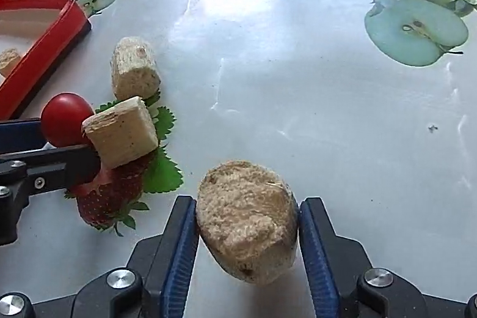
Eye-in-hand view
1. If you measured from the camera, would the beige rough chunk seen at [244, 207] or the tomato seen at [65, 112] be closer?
the beige rough chunk
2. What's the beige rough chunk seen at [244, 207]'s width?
3.0cm
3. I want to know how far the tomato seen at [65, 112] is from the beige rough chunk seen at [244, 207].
12.5cm
